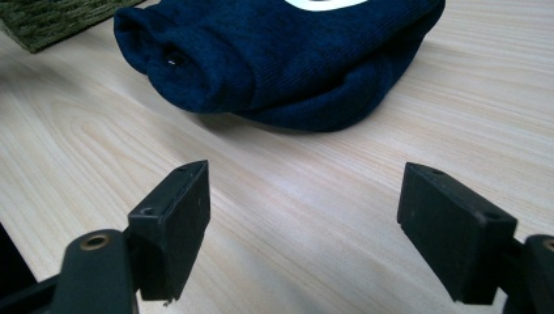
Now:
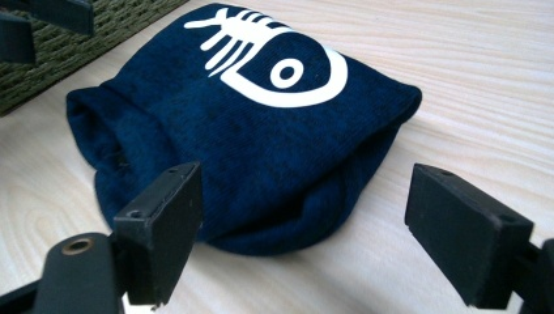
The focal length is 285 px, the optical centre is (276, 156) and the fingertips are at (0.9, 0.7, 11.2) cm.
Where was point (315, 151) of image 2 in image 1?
[356, 33]
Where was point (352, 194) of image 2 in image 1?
[384, 83]
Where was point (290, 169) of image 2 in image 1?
[335, 46]
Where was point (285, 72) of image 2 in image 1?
out of view
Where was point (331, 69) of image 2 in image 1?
out of view
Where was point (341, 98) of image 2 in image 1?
[376, 0]
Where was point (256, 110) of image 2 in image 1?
[299, 14]
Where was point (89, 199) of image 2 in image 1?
[131, 107]
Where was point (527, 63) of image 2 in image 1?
[531, 3]
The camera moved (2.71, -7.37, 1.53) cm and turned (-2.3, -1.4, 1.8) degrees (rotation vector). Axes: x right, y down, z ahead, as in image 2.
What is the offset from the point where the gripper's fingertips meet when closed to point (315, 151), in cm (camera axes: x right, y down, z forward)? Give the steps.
Same point in image 1: (356, 33)
Lens distortion: small
With the camera's turn undone = (356, 33) rotated by (2.3, 1.4, -1.8) degrees = (361, 16)
Disparity in y = 16 - 151 = -135 px
Pixels from centre = 16 - 156 = -140 px
Depth = (focal length * move down - pixels from centre * move ahead) / disparity = (285 * (-7.37) - (-140) * 1.53) / (-135) = (-2100.45 - (-214.2)) / (-135) = -1886.25 / (-135) = 14.0 cm
Right of the camera = (x - centre x) * depth / focal length = (315 - 276) * 14.0 / 285 = 1.9 cm
Down from the camera = (y - centre y) * depth / focal length = (151 - 156) * 14.0 / 285 = -0.2 cm
Offset = (right, down, depth) - fingertips = (1.9, -0.2, 14.0) - (0.9, 0.7, 11.2) = (1.0, -0.9, 2.8) cm
Would closing now pinch that exact spot? no
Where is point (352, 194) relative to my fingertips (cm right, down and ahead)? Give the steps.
Same point in image 1: (384, 83)
Lens distortion: small
With the camera's turn undone = (384, 83) rotated by (2.3, 1.4, -1.8) degrees = (391, 66)
Disparity in y = 66 - 194 = -128 px
Pixels from centre = 66 - 156 = -90 px
Depth = (focal length * move down - pixels from centre * move ahead) / disparity = (285 * (-7.37) - (-90) * 1.53) / (-128) = (-2100.45 - (-137.7)) / (-128) = -1962.75 / (-128) = 15.3 cm
Right of the camera = (x - centre x) * depth / focal length = (352 - 276) * 15.3 / 285 = 4.1 cm
Down from the camera = (y - centre y) * depth / focal length = (194 - 156) * 15.3 / 285 = 2.0 cm
Offset = (right, down, depth) - fingertips = (4.1, 2.0, 15.3) - (0.9, 0.7, 11.2) = (3.2, 1.3, 4.1) cm
Would closing now pinch that exact spot? no
